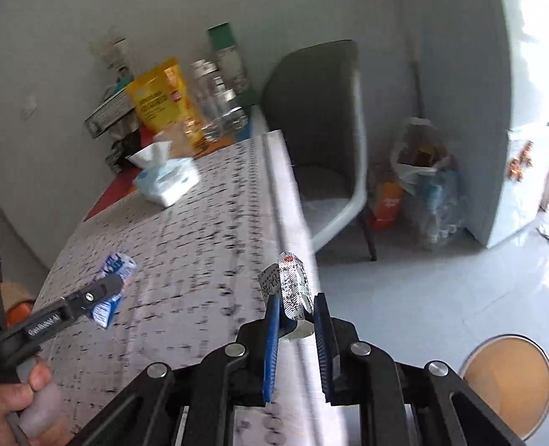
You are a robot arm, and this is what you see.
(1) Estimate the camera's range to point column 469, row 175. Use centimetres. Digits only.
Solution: 83
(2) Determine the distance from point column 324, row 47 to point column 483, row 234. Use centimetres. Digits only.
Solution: 99
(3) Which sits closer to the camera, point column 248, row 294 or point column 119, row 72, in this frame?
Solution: point column 248, row 294
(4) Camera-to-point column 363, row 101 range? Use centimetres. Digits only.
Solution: 99
